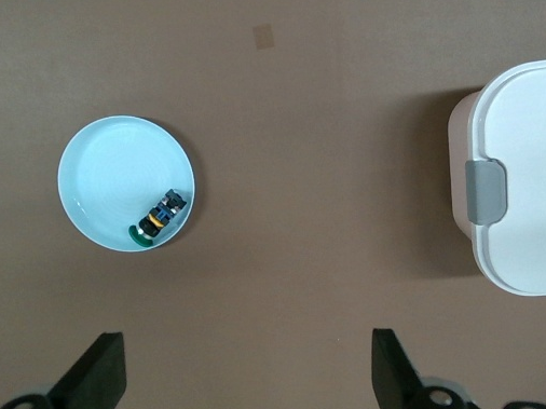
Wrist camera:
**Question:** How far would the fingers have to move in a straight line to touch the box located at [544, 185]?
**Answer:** around 37.0 centimeters

